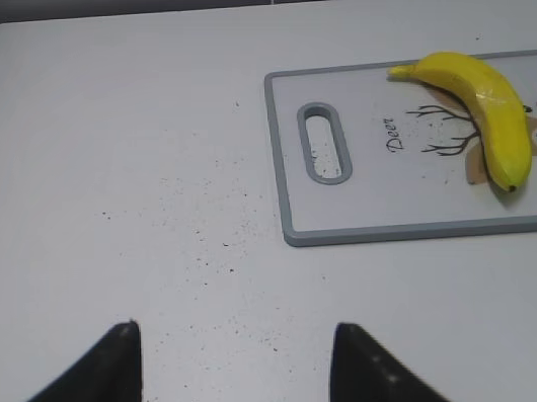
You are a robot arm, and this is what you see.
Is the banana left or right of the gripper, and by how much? 22.3 cm to the right.
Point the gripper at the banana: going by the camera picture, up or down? Up.
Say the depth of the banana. Approximately 43.3 cm.
